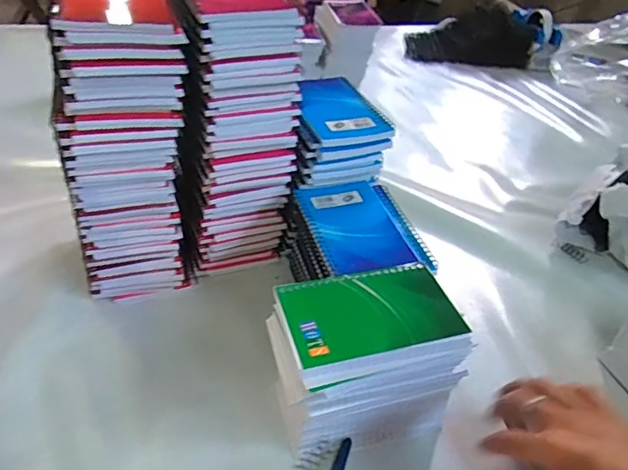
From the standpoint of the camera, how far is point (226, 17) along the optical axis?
40.5 cm

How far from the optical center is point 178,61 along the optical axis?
0.393m

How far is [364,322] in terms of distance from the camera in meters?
0.375

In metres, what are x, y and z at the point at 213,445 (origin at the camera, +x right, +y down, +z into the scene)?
(-0.084, 0.175, 0.425)

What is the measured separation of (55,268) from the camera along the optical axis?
1.855ft

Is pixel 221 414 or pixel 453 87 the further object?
pixel 453 87

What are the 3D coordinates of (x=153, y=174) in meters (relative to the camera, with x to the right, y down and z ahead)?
(-0.146, -0.055, 0.468)

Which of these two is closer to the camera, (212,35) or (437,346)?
(437,346)

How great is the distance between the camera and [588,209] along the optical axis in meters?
0.611

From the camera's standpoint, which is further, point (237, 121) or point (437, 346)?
point (237, 121)

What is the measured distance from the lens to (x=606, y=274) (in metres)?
0.630

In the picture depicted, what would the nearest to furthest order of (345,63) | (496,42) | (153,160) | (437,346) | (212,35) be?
(437,346)
(212,35)
(153,160)
(345,63)
(496,42)

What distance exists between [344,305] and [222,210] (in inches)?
7.35

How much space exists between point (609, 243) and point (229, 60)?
515 millimetres

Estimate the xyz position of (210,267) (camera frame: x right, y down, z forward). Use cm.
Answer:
(-11.4, 3.6, 56.5)

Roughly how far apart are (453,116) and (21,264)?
0.794 meters

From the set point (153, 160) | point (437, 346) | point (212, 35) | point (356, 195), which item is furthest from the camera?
point (356, 195)

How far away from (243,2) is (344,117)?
0.149 metres

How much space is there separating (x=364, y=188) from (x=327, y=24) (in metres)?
0.579

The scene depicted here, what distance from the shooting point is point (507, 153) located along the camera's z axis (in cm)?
89.8

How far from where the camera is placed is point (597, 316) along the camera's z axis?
0.576 metres

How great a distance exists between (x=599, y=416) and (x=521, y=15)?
112.5cm

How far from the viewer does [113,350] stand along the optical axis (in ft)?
1.595
